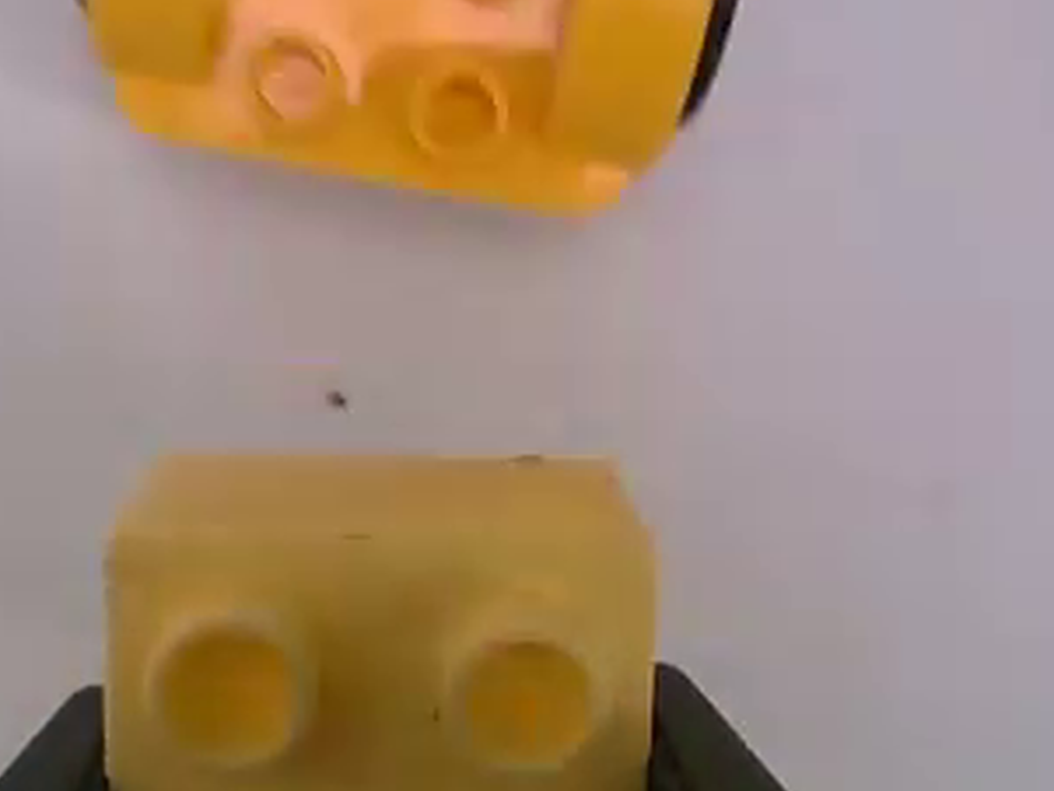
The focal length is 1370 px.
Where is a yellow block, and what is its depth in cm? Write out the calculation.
Position in the image: (383, 754)
Endpoints: (106, 770), (646, 770)
Size in pixels = 646 − 106 = 540 px
Physical size ≈ 3.1 cm
Depth = focal length × physical size ÷ size in pixels = 1370 × 3.1 ÷ 540 = 7.9 cm
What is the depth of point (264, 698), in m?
0.078
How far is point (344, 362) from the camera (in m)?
0.153
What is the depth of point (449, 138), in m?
0.130
